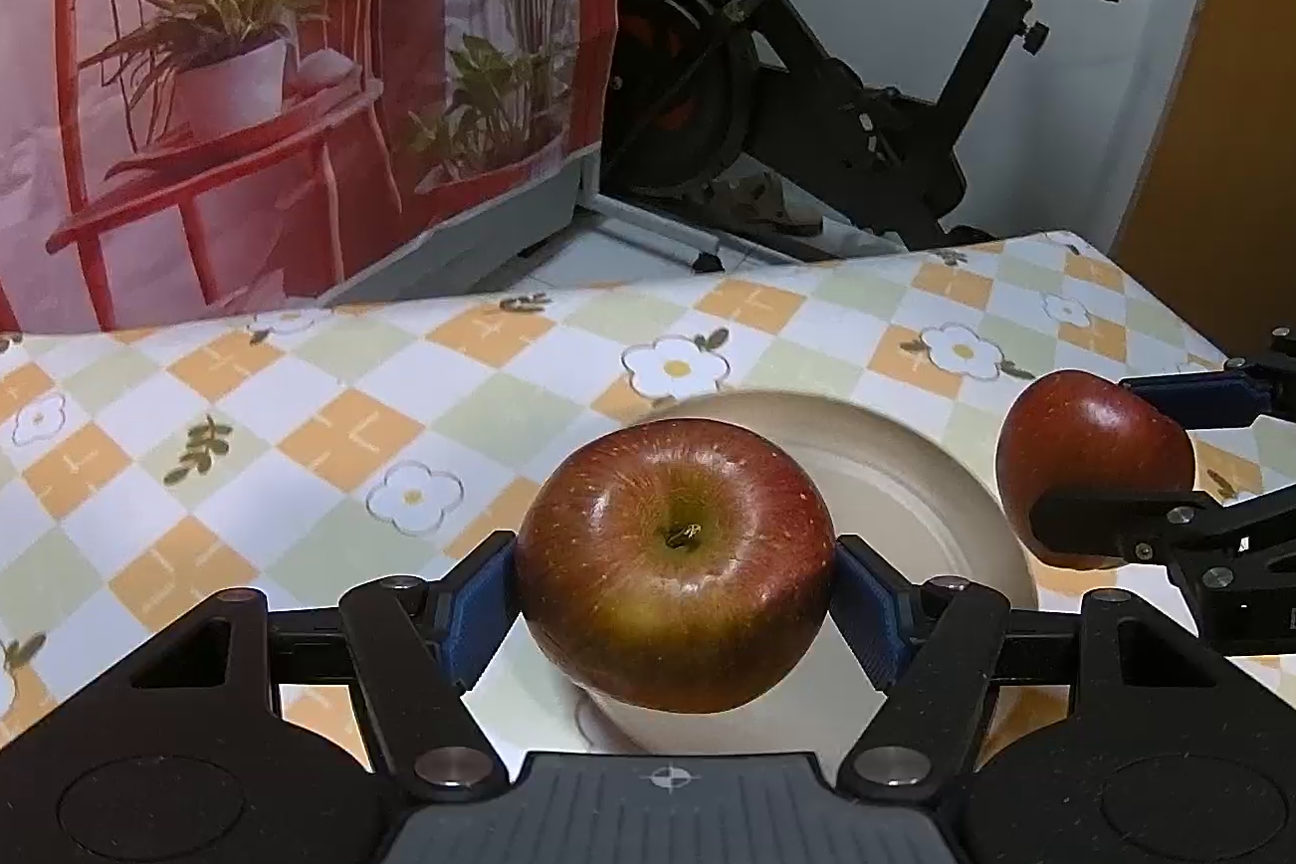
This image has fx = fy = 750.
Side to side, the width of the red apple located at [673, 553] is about 2.3 inches.
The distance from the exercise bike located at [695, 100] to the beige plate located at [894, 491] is 43.1 inches.
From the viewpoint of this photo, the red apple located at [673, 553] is 5.0 inches away.
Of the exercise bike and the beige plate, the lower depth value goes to the beige plate.
